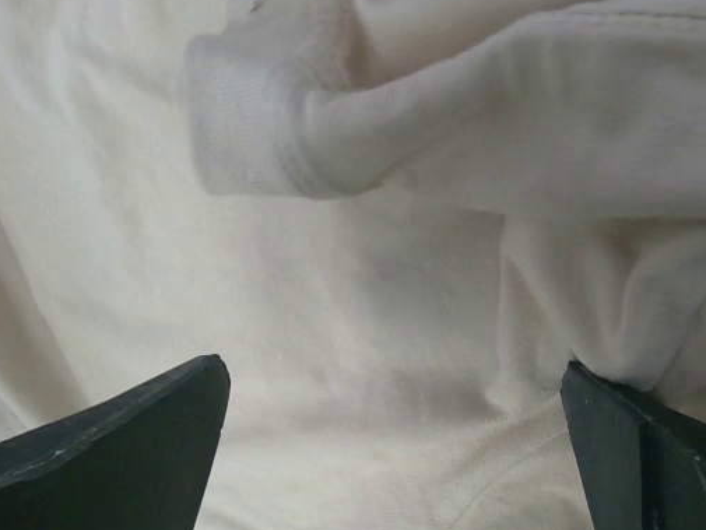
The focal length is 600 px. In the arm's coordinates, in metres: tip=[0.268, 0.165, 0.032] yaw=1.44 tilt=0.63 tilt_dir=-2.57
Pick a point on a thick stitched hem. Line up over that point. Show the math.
Thick stitched hem: at (257, 108)
Going straight down, the gripper lands at: (425, 346)
Error right in the image ≈ -0.038 m
Error up in the image ≈ 0.062 m
Image right, in the arm's axes = (cos(yaw), sin(yaw)) = (cos(1.44), sin(1.44)) = (0.130, 0.991)
Image up, in the arm's axes = (-sin(yaw), cos(yaw)) = (-0.991, 0.130)
Move = error right * image right + error up * image up = -0.038 * (0.130, 0.991) + 0.062 * (-0.991, 0.130) = (-0.066, -0.030) m
Target = tip + move = (0.268, 0.165) + (-0.066, -0.030) = (0.202, 0.135) m
Length of the move = sqrt((-0.066)^2 + (-0.030)^2) = 0.072 m
Lined up before the move (within 0.02 m)? 0.072 >= 0.02, so no
